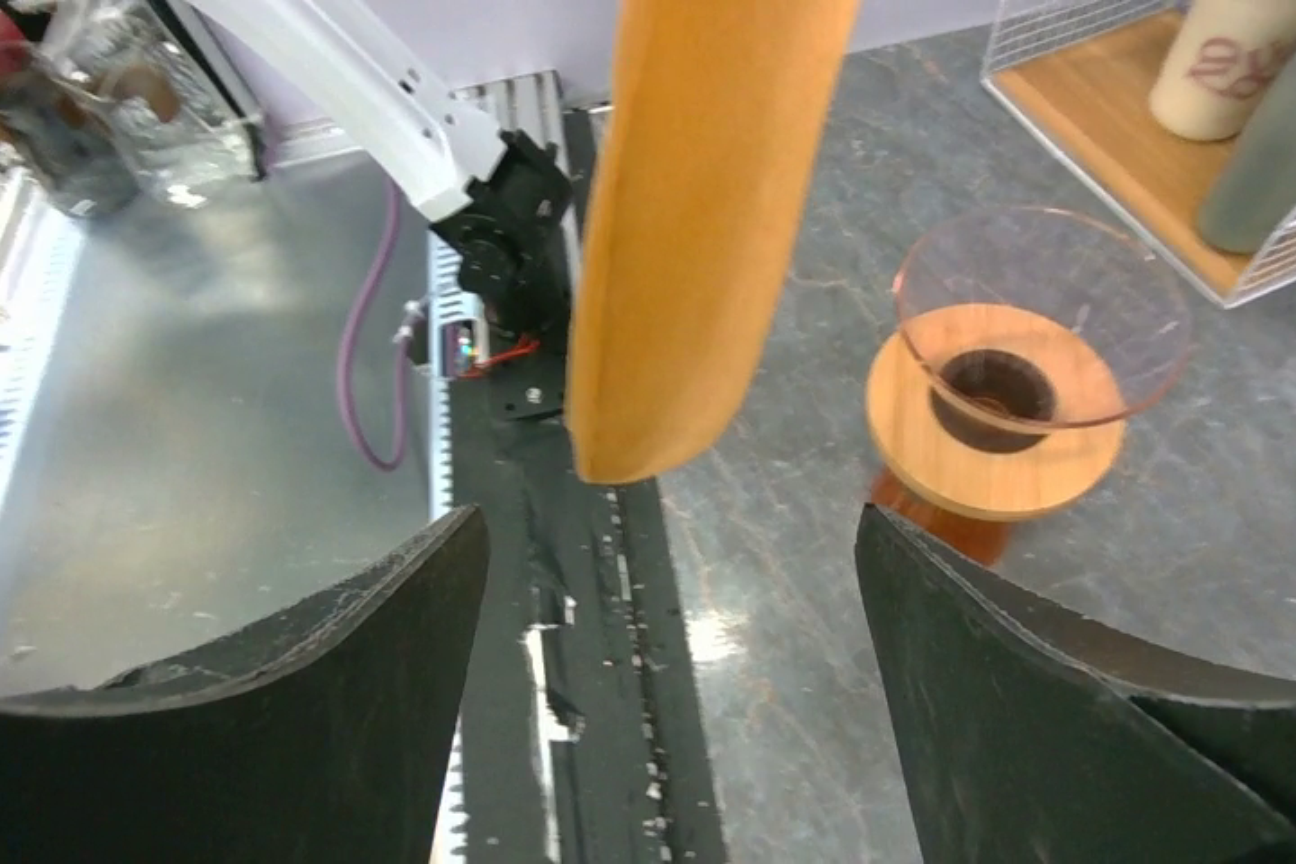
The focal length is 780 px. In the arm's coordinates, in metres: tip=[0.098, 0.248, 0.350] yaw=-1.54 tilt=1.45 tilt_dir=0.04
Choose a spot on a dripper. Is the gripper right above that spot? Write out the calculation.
Dripper: at (990, 477)
Where the gripper would land: (734, 784)
Gap right in the picture: about 0.128 m
Gap up in the picture: about 0.107 m
Picture right, in the arm's axes = (cos(yaw), sin(yaw)) = (cos(-1.54), sin(-1.54)) = (0.031, -1.000)
Picture up, in the arm's axes = (-sin(yaw), cos(yaw)) = (1.000, 0.031)
Move = gap right * picture right + gap up * picture up = 0.128 * (0.031, -1.000) + 0.107 * (1.000, 0.031) = (0.111, -0.125) m
Goal = tip + move = (0.098, 0.248) + (0.111, -0.125) = (0.209, 0.123) m
Length of the move = sqrt(0.111^2 + (-0.125)^2) = 0.167 m
Lined up (within 0.02 m)? 0.167 >= 0.02, so no
